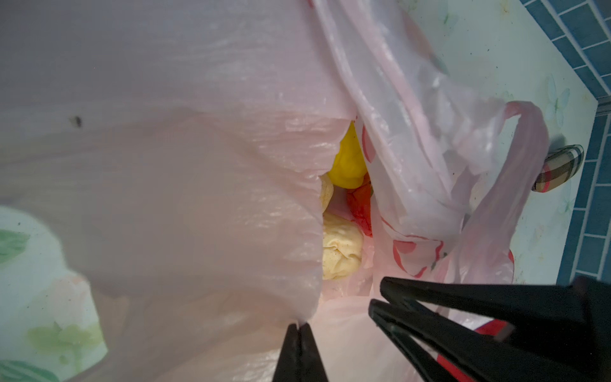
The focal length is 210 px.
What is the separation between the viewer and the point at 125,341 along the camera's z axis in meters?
0.179

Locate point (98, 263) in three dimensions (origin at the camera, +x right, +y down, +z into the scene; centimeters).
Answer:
(-15.8, 4.2, 16.9)

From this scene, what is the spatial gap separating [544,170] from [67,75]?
0.697m

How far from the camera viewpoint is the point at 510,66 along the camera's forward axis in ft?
1.283

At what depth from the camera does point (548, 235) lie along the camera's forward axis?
1.752 ft

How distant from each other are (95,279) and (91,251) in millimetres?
22

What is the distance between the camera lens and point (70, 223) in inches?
6.35

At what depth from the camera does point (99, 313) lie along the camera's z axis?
0.178 metres

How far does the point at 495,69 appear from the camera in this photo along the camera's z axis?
0.374 meters

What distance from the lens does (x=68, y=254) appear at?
0.542 feet

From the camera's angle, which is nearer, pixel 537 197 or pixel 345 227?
pixel 345 227

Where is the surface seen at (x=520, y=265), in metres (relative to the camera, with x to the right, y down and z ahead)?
(0.514, 0.127, 0.492)

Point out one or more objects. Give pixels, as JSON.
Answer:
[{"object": "plastic bag", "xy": [185, 204]}, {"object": "wrinkled red fruit", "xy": [360, 204]}]

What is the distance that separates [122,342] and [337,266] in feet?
0.639

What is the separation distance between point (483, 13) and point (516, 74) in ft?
0.459

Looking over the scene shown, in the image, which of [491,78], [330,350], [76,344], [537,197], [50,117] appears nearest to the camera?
[50,117]

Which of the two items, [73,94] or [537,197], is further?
[537,197]

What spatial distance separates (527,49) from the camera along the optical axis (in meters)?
0.407
